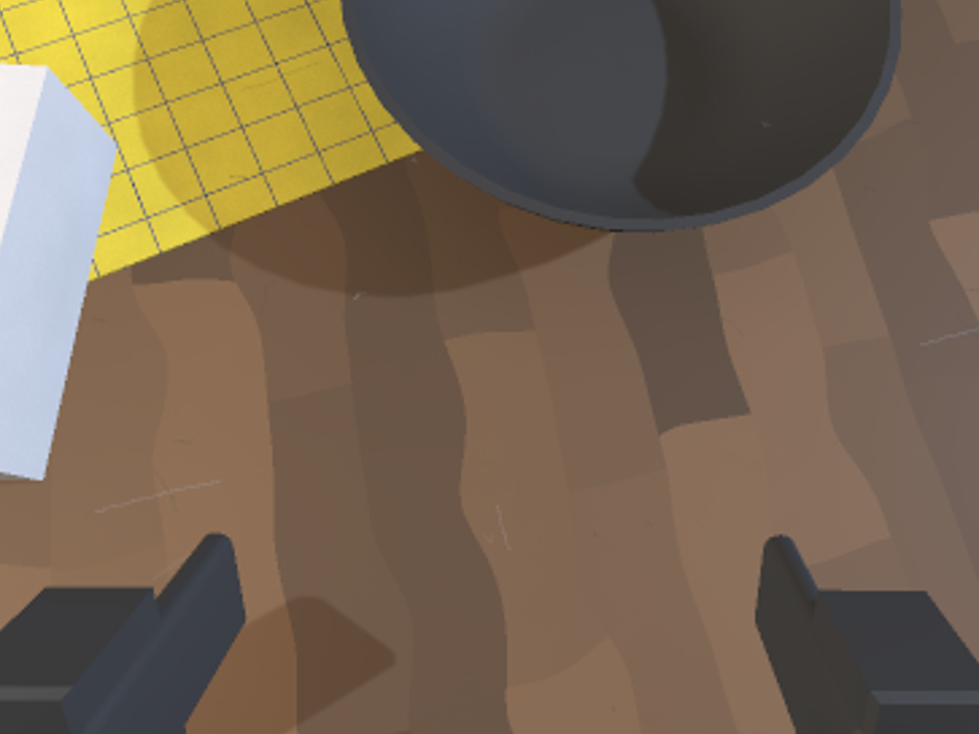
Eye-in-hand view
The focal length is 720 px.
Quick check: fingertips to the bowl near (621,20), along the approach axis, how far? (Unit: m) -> 0.139 m
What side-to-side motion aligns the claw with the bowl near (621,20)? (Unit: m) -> Right: 0.031 m
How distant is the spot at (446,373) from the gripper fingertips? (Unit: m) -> 0.074 m
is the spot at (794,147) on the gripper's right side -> Yes
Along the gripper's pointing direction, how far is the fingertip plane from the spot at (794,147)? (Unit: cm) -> 9.2 cm
